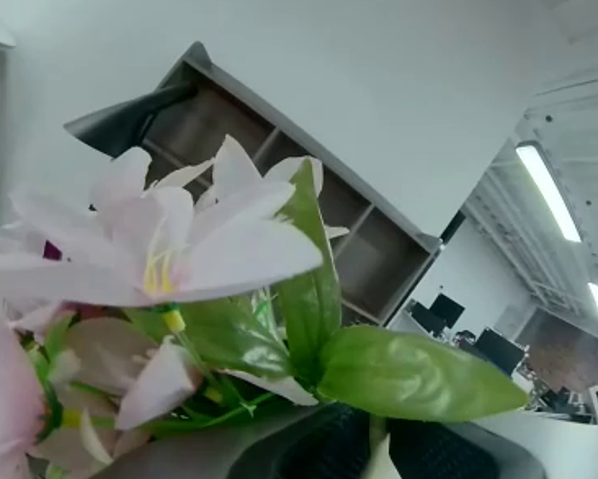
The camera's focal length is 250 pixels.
### For point 530,167 and point 422,448, how much farther from the camera is the first?
That's about 1251 mm.

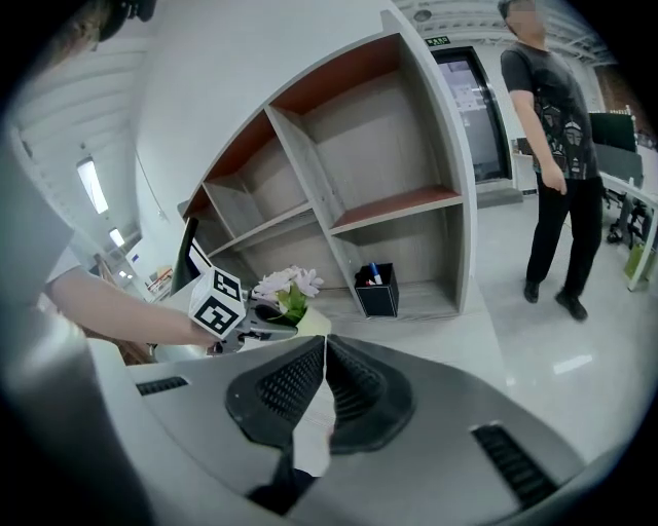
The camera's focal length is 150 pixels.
### For point 422,255 and point 462,310, how much farther from the camera is the first?
That's about 103 mm.

